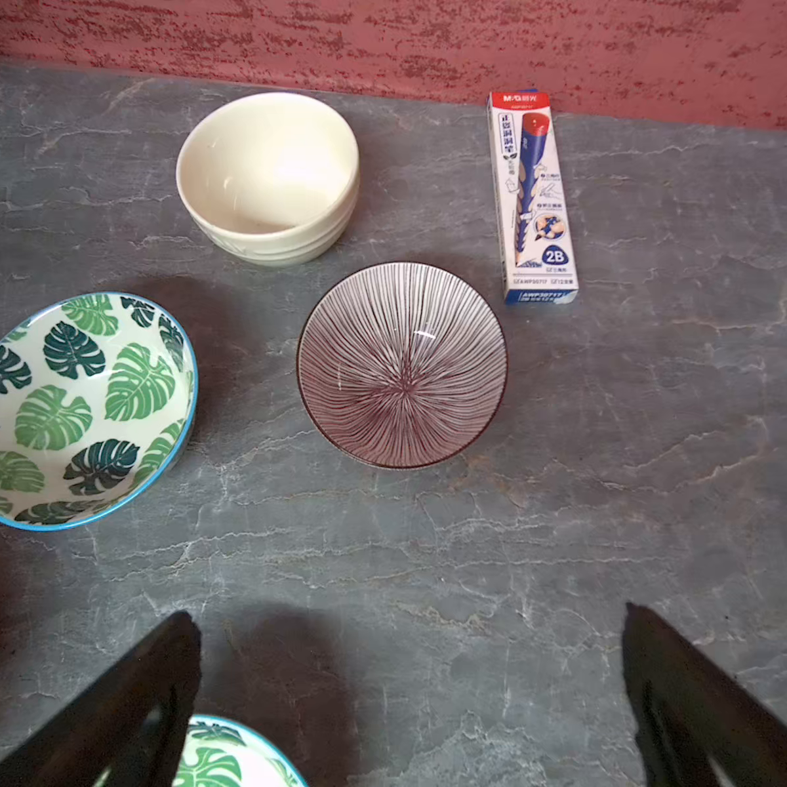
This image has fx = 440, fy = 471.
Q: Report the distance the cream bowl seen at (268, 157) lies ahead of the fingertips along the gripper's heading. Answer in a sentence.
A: The gripper's remaining advance to be level with the cream bowl seen at (268, 157) is 0.291m.
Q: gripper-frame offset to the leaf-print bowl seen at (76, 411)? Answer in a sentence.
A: The TCP reaches the leaf-print bowl seen at (76, 411) after a tool-frame translation of 0.204m to the left, 0.047m down and 0.173m forward.
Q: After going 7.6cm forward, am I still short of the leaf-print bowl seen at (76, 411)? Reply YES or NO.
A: YES.
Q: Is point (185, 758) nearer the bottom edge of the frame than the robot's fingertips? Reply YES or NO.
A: YES.
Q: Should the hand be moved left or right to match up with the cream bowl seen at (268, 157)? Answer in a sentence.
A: The cream bowl seen at (268, 157) lies to the gripper's left.
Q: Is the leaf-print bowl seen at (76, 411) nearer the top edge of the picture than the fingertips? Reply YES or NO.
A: YES.
